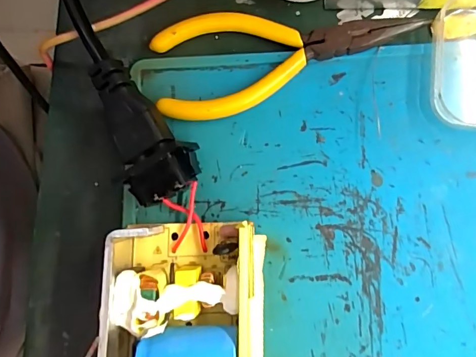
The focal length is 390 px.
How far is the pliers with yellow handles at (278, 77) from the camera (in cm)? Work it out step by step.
Edges: (163, 29), (415, 29)
Physical size ≈ 12.0 cm
Size in the image = 415 − 163 = 252 px
Depth = focal length × physical size / size in the image = 390 × 12.0 / 252 = 18.6 cm
